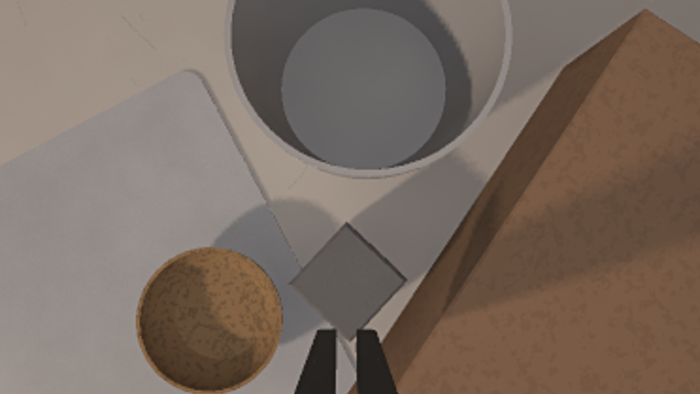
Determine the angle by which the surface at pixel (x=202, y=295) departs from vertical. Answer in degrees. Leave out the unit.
90

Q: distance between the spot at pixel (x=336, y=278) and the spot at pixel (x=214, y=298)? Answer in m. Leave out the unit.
0.057

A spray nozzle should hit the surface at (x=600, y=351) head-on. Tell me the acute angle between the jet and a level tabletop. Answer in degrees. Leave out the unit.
90

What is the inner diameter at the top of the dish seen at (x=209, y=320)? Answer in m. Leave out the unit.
0.050

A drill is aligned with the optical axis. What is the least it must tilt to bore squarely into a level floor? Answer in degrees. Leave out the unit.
3

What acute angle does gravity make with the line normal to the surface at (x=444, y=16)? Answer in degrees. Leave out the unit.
83

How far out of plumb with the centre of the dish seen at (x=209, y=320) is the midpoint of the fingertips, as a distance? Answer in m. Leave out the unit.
0.051

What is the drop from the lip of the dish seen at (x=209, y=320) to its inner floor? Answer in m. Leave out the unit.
0.014

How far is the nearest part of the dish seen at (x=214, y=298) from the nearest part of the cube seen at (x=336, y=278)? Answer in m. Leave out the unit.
0.007

